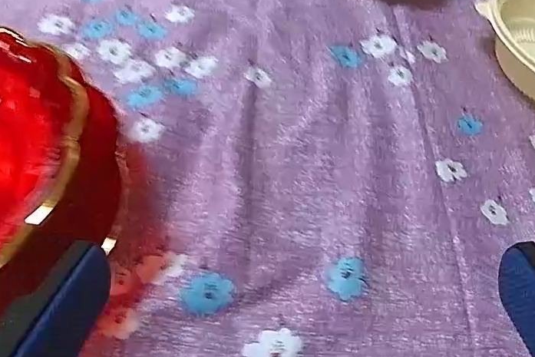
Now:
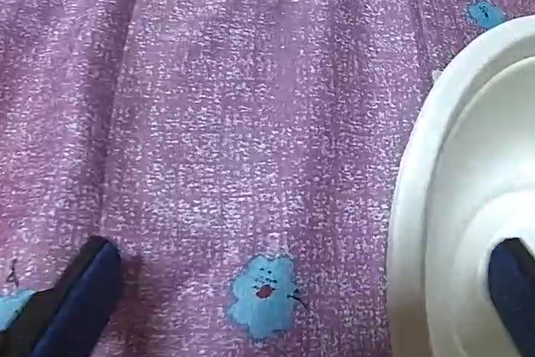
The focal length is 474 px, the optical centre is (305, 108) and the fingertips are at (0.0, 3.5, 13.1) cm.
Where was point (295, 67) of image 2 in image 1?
[354, 160]
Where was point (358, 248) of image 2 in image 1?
[395, 257]
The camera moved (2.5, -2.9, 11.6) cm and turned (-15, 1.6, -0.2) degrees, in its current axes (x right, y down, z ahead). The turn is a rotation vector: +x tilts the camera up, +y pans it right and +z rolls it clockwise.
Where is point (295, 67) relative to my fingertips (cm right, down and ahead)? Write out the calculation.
In image 1: (354, 160)
Lens distortion: small
Corrected for the turn = (354, 160) rotated by (15, -1.6, 0.2) degrees = (341, 35)
Shift in x = 341 - 295 = 46 px
Pixels from centre = 341 - 305 = 36 px
Depth = (focal length · move right - pixels from centre · move ahead) / shift = (474 · 2.5 - 36 · 11.6) / 46 = (1185 - 417.6) / 46 = 767.4 / 46 = 16.7 cm
Right of the camera = (x - centre x) · depth / focal length = (295 - 305) · 16.7 / 474 = -0.4 cm
Down from the camera = (y - centre y) · depth / focal length = (67 - 108) · 16.7 / 474 = -1.4 cm
Offset = (right, down, depth) - fingertips = (-0.4, -1.4, 16.7) - (0.0, 3.5, 13.1) = (-0.4, -4.9, 3.6) cm
Between the fingers? no
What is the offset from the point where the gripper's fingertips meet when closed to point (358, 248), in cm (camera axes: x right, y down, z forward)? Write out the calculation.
In image 1: (395, 257)
Lens distortion: small
Corrected for the turn = (395, 257) rotated by (15, -1.6, 0.2) degrees = (377, 128)
Shift in y = 128 - 248 = -120 px
Pixels from centre = 128 - 108 = 20 px
Depth = (focal length · move down - pixels from centre · move ahead) / shift = (474 · (-2.9) - 20 · 11.6) / (-120) = (-1374.6 - 232) / (-120) = -1606.6 / (-120) = 13.4 cm
Right of the camera ≈ 1.5 cm
Down from the camera ≈ 4.1 cm
Offset = (right, down, depth) - fingertips = (1.5, 4.1, 13.4) - (0.0, 3.5, 13.1) = (1.5, 0.6, 0.3) cm
Between the fingers? yes
